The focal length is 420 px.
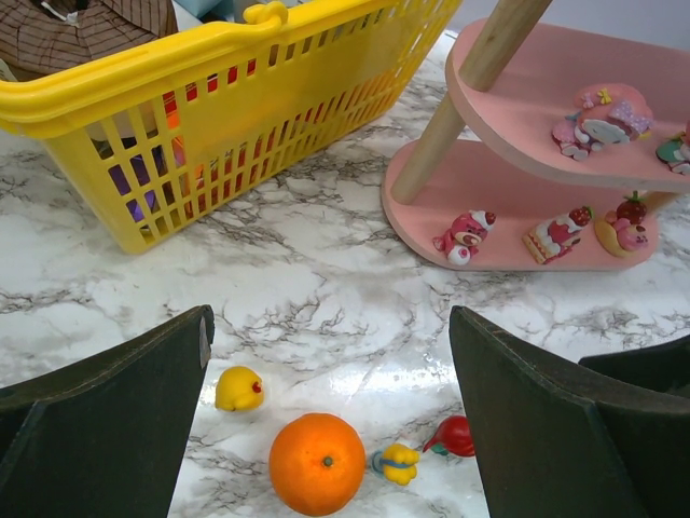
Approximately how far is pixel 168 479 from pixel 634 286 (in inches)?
24.24

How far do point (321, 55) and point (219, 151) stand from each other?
11.2 centimetres

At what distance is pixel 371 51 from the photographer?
0.377 meters

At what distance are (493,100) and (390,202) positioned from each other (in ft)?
0.556

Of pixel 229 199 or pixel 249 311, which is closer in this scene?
pixel 249 311

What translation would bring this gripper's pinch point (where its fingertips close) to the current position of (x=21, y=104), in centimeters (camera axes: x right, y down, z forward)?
(-13.5, -8.8, 3.2)

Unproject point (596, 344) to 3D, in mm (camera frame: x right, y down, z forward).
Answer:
(297, 96, 500)

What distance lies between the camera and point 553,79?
1.203ft

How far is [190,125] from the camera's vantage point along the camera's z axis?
28.6 cm

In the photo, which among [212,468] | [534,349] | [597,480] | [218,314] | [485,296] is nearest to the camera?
[597,480]

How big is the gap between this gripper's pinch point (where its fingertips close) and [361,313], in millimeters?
294

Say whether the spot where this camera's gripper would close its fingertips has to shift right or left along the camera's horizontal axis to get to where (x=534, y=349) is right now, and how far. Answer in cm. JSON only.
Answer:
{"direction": "right", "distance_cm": 5.2}

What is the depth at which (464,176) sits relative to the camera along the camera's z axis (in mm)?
520

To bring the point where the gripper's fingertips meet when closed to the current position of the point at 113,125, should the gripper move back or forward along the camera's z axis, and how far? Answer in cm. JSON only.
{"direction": "forward", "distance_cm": 8.4}

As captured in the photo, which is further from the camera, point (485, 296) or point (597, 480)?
point (485, 296)

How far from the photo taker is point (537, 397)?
0.267 feet

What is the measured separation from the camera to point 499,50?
0.991 feet

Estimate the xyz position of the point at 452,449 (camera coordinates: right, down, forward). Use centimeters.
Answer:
(9.1, 16.1, 36.5)

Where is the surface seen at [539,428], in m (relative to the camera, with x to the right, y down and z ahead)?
(0.037, 0.032, 0.080)

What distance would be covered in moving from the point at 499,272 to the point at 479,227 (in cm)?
11.3

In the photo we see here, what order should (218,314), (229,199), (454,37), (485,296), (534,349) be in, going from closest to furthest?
(534,349), (218,314), (229,199), (485,296), (454,37)

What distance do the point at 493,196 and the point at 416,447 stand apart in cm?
30.5

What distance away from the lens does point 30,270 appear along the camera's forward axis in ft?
1.238

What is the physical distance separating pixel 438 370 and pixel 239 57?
338mm

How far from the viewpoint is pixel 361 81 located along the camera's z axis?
0.423m

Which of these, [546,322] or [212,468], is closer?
[212,468]

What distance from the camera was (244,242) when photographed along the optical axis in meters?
0.441
